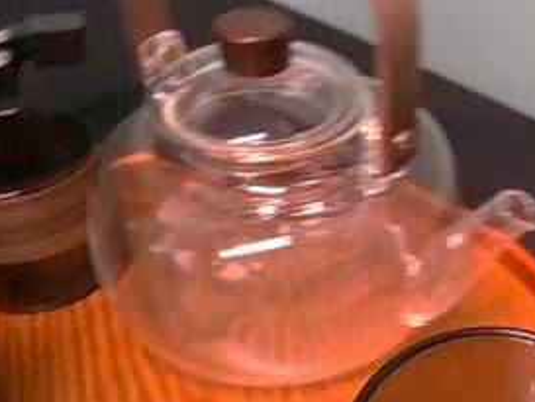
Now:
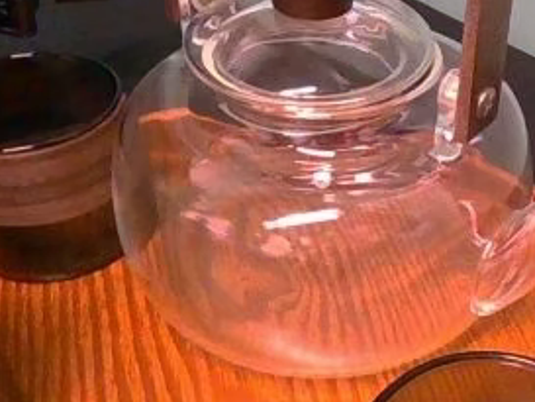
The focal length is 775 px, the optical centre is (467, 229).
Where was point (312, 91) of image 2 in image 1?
[259, 137]
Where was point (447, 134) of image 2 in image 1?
[373, 170]
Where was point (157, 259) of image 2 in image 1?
[132, 289]
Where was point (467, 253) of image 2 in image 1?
[400, 272]
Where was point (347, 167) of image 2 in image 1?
[295, 201]
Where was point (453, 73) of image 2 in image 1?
[376, 118]
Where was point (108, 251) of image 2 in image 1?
[87, 283]
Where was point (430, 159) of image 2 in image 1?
[360, 192]
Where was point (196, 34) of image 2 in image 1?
[159, 90]
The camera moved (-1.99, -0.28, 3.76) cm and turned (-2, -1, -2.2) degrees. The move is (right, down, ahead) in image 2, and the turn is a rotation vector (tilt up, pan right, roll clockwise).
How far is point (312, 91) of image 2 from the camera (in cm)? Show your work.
Same point in image 1: (259, 137)
Lens distortion: small
Corrected for the turn = (259, 137) rotated by (2, 1, 2.2) degrees = (277, 102)
Shift in x = 277 - 312 = -35 px
Pixels from centre = 277 - 467 = -190 px
Depth = (focal length * move right - pixels from centre * move ahead) / shift = (775 * (-1.99) - (-190) * 3.76) / (-35) = (-1542.25 - (-714.4)) / (-35) = -827.85 / (-35) = 23.7 cm
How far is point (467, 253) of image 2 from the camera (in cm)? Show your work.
Same point in image 1: (400, 272)
Lens distortion: small
Corrected for the turn = (400, 272) rotated by (2, 1, 2.2) degrees = (413, 243)
Shift in x = 413 - 467 = -54 px
Pixels from centre = 413 - 467 = -54 px
Depth = (focal length * move right - pixels from centre * move ahead) / shift = (775 * (-1.99) - (-54) * 3.76) / (-54) = (-1542.25 - (-203.04)) / (-54) = -1339.21 / (-54) = 24.8 cm
